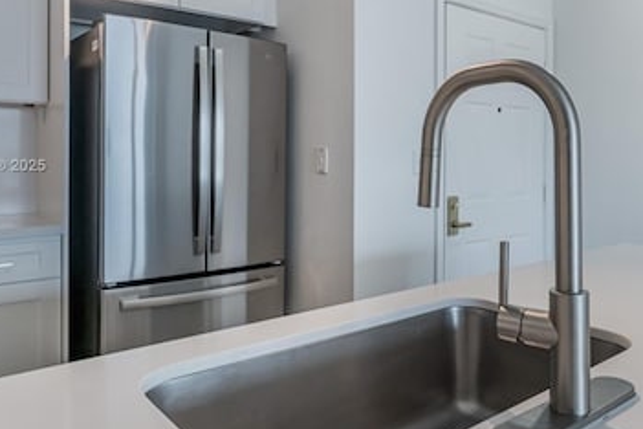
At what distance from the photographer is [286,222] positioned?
272 centimetres

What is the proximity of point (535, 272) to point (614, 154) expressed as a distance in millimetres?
1870

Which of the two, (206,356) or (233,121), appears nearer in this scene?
(206,356)

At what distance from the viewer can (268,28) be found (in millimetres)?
2756

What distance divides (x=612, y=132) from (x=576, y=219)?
2693mm

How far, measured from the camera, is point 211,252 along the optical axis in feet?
7.79

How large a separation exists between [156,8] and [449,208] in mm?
1660

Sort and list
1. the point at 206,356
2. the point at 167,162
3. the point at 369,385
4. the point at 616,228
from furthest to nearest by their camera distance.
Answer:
the point at 616,228, the point at 167,162, the point at 369,385, the point at 206,356

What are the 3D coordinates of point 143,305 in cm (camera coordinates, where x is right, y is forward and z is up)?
(-66, 226, -34)

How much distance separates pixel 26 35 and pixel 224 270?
4.28 feet

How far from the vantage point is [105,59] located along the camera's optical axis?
7.00 feet

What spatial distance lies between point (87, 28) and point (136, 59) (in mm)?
736

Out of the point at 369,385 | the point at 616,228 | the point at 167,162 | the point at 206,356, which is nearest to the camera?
the point at 206,356

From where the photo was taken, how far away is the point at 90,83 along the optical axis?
2269 mm

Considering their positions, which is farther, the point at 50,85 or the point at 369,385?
the point at 50,85

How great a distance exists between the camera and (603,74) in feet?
9.55

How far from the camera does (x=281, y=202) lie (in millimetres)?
2563

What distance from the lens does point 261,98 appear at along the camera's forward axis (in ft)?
8.05

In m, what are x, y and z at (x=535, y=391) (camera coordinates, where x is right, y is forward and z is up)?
(0.40, 1.00, -0.33)

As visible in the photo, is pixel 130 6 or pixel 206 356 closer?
pixel 206 356

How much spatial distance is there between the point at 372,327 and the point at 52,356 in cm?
175

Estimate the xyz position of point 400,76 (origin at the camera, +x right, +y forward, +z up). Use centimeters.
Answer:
(37, 245, 64)

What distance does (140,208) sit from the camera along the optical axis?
7.31 ft
